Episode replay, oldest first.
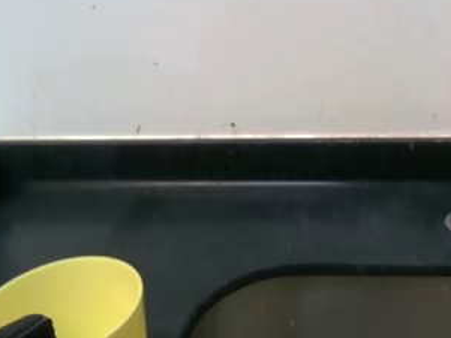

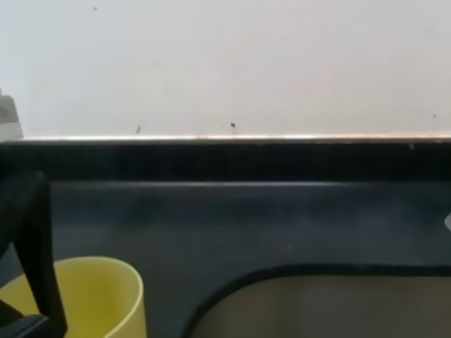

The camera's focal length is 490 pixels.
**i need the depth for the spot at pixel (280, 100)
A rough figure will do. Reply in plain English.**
Maybe 514 mm.

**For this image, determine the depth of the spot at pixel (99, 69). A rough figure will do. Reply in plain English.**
It's 535 mm away.

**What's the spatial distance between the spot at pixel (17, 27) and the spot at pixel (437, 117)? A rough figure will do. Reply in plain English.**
Roughly 441 mm.

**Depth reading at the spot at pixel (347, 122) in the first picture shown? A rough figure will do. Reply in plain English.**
Around 510 mm.

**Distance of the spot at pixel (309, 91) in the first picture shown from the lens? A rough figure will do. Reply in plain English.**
The spot at pixel (309, 91) in the first picture shown sits about 505 mm away.

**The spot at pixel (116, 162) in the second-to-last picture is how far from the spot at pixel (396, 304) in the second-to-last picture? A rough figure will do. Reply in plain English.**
330 mm

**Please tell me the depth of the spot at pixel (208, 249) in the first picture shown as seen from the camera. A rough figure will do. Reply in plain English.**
Approximately 418 mm.

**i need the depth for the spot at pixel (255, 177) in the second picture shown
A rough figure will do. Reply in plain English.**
The depth is 527 mm.

